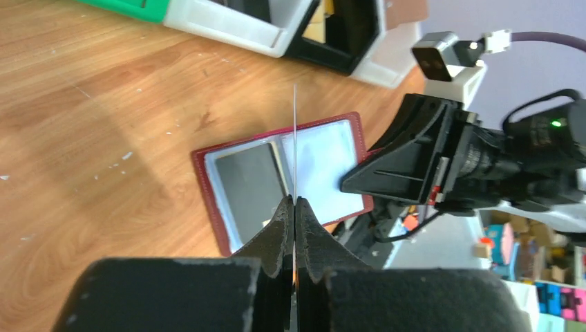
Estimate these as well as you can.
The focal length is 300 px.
In this image, is the spot at [294, 71] over 200 millimetres away from the camera? Yes or no? Yes.
Need depth of the spot at [332, 174] from the camera. Around 280 millimetres.
distance camera the spot at [105, 179] Around 220 millimetres.
